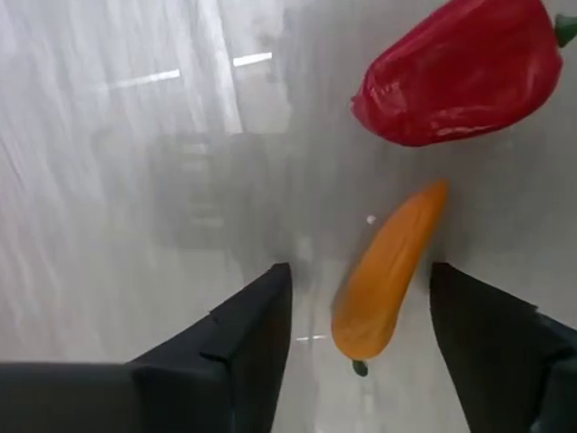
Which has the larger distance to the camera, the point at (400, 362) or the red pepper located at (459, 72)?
the point at (400, 362)
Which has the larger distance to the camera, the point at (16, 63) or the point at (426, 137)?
the point at (16, 63)
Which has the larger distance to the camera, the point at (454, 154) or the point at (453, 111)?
the point at (454, 154)
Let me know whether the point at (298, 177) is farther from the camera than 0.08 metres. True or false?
true
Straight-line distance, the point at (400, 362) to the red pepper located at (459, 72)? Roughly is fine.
approx. 0.09 metres
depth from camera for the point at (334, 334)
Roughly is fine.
approx. 0.11 metres
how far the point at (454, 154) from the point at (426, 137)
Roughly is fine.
approx. 0.03 metres
